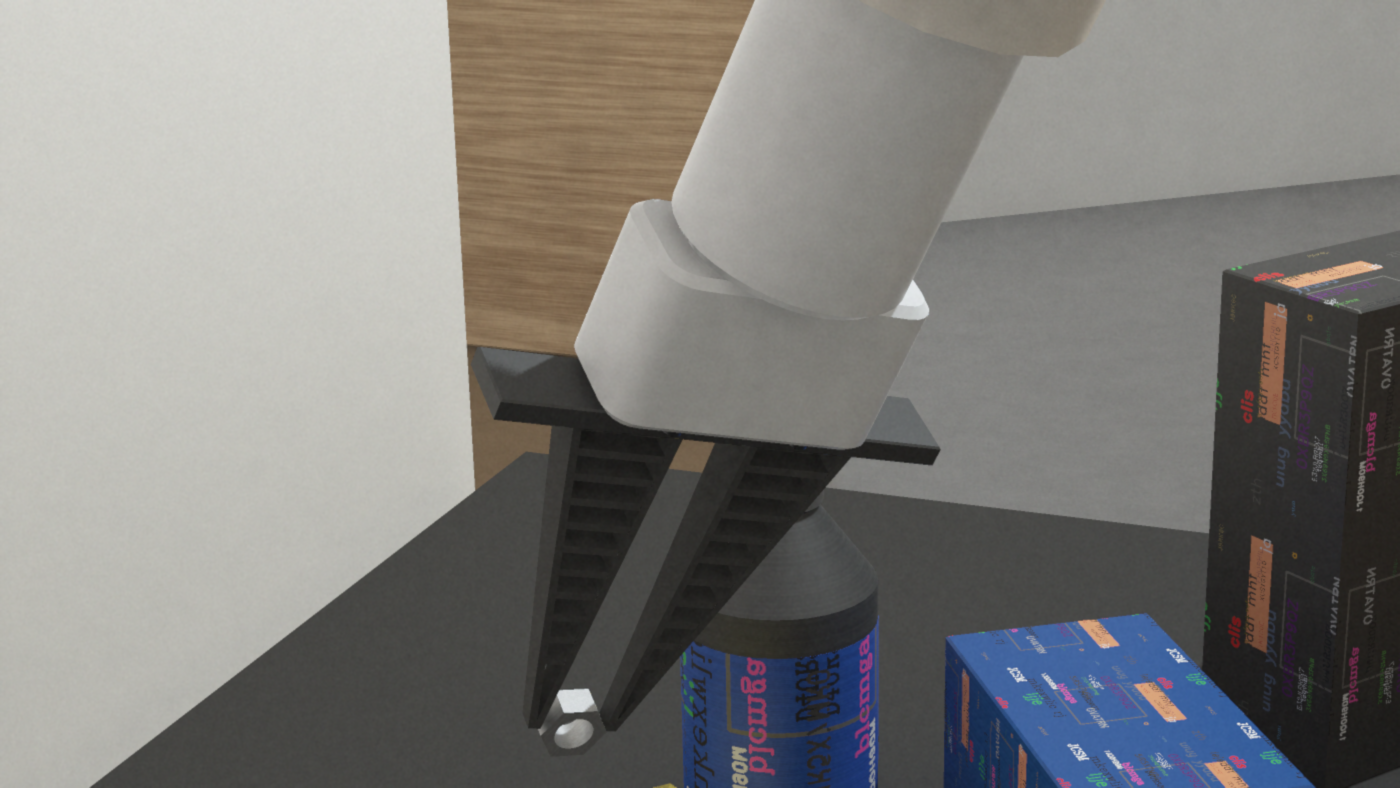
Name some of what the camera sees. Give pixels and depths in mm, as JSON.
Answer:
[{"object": "bottle", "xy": [788, 671], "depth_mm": 750}]

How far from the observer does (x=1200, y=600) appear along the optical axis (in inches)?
38.51

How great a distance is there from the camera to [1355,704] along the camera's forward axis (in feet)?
2.67

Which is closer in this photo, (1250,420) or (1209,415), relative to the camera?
(1250,420)

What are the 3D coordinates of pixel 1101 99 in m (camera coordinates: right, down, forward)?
(0.664, -0.487, 3.907)

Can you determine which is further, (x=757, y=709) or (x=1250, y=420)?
(x=1250, y=420)

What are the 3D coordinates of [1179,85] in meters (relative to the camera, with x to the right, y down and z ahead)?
(0.800, -0.515, 3.943)

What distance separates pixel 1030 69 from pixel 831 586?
10.485ft

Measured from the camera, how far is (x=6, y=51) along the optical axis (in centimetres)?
81.9

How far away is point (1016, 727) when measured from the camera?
71.9 cm

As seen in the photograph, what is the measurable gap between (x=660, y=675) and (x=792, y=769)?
0.16 m

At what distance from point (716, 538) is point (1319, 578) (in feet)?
0.98

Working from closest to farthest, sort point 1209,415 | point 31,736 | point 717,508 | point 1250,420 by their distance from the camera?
point 717,508 → point 1250,420 → point 31,736 → point 1209,415

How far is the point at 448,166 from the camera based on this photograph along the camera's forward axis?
1135 mm

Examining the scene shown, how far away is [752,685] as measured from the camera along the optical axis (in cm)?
75.3

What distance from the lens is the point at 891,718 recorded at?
884mm

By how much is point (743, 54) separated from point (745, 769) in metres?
0.32

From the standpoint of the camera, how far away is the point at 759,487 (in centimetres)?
58.2
